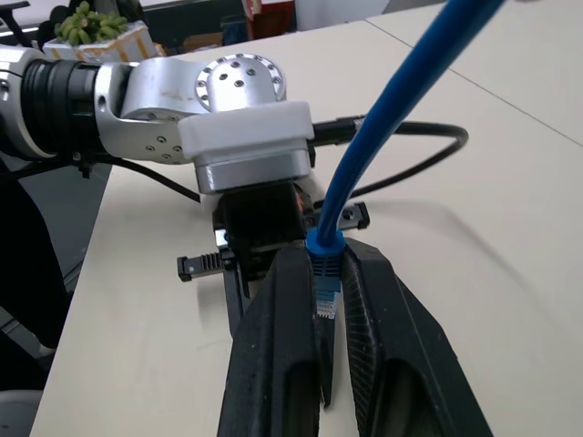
<question>Now determine: the surface at x=163, y=156 or the surface at x=287, y=251, which is farther from the camera?</question>
<answer>The more distant is the surface at x=163, y=156.</answer>
<question>Find the distance between the surface at x=283, y=309 and the camera. Measure in cm.</question>
<answer>The surface at x=283, y=309 sits about 6.6 centimeters away.</answer>
<question>I need to know if the surface at x=89, y=326 is closer than 10 centimeters to the camera. (Y/N)</question>
<answer>N.</answer>
<question>Along the viewing direction, how far away is the surface at x=512, y=250? Measure in cm.</question>
<answer>That's 21.3 centimeters.</answer>
<question>Measure the surface at x=193, y=275 to the surface at x=287, y=251, straight line. Measure in cm.</question>
<answer>Approximately 11.6 centimeters.</answer>
<question>Between the surface at x=135, y=113 and the surface at x=512, y=250, what's the distance? Measure in cm.</question>
<answer>The distance is about 23.4 centimeters.</answer>
<question>Between the surface at x=89, y=326 and the surface at x=283, y=309, what's the distance? Measure in cm.</question>
<answer>Around 18.7 centimeters, point to point.</answer>
